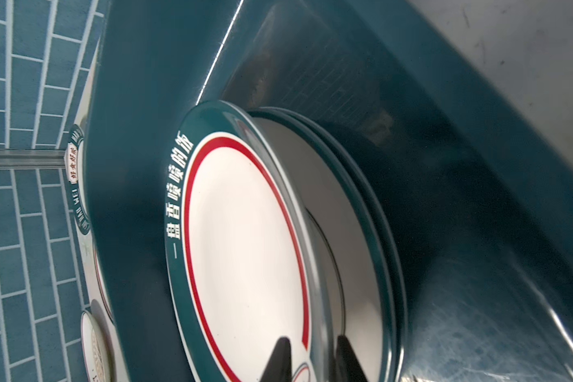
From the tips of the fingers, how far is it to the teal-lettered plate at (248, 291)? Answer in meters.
~0.081 metres
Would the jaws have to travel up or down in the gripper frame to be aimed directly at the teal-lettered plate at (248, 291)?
down
